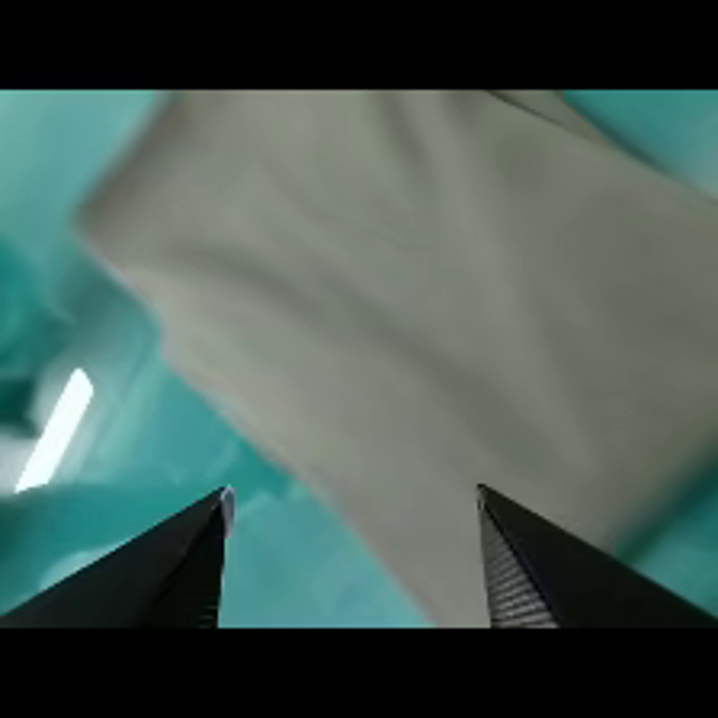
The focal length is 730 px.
[INFO] measured depth of the spot at 443,601: 0.27 metres
[INFO] the spot at 133,341 depth: 0.39 metres
[INFO] lens-to-spot at 584,293 distance: 0.24 metres
[INFO] lens-to-spot at 421,232 distance: 0.28 metres
